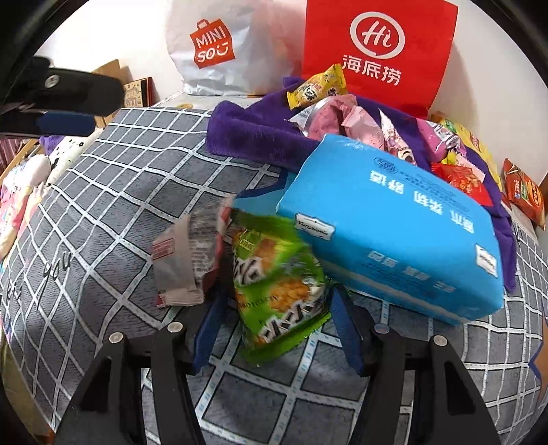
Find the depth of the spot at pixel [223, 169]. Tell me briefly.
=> I'd estimate 194 mm.
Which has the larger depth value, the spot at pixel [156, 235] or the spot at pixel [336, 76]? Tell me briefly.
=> The spot at pixel [336, 76], by depth.
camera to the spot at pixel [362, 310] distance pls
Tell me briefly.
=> Roughly 86 mm from the viewpoint.
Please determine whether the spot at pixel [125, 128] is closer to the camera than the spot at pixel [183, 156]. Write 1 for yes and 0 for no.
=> 0
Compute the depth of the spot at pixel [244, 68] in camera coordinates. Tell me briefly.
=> 279 mm.
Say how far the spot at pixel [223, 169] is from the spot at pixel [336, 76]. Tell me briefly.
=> Roughly 191 mm.
